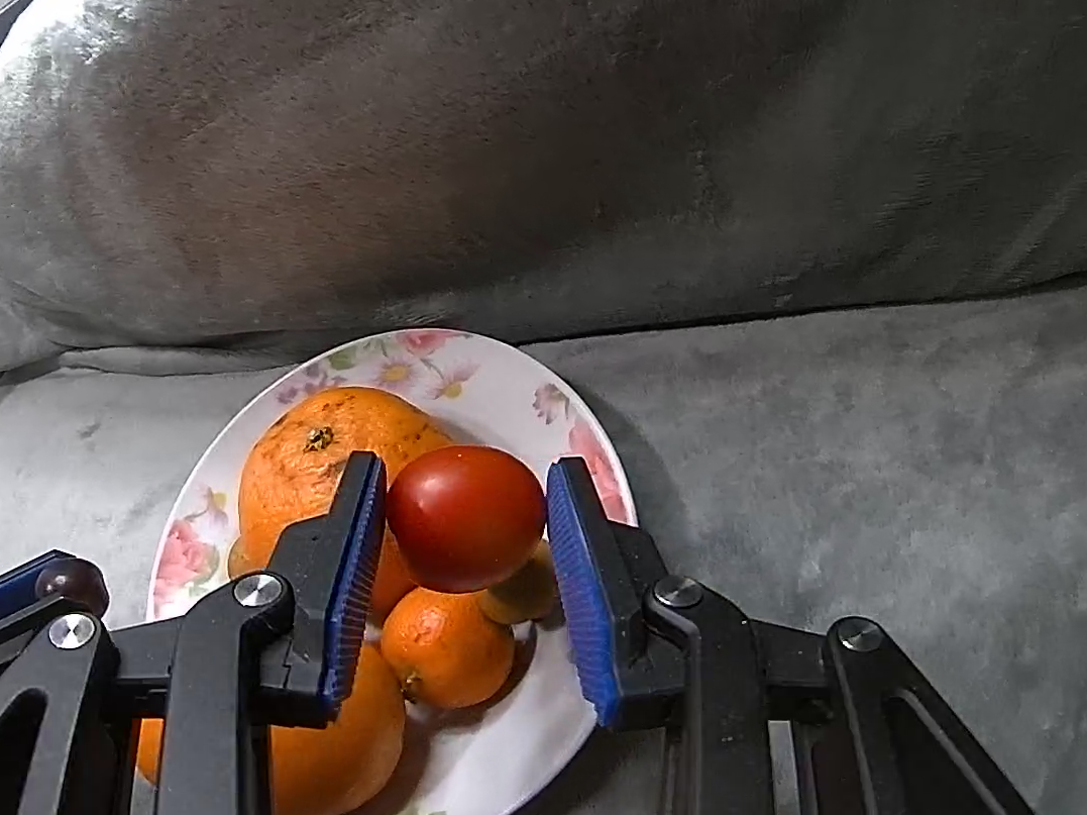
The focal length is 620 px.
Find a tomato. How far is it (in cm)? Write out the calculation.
Location: (463, 509)
Edge pixels: (399, 546), (538, 483)
Size in pixels = sqrt((538 - 399)**2 + (546 - 483)**2) = 153 px
Actual size ~ 3.2 cm
Depth = focal length * actual size / size in pixels = 620 * 3.2 / 153 = 13.0 cm
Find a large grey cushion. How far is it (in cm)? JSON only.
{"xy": [917, 418], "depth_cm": 15.1}
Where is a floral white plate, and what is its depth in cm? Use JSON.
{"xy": [468, 770], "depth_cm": 13.2}
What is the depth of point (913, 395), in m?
0.16
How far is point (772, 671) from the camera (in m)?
0.07
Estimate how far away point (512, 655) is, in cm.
15.0
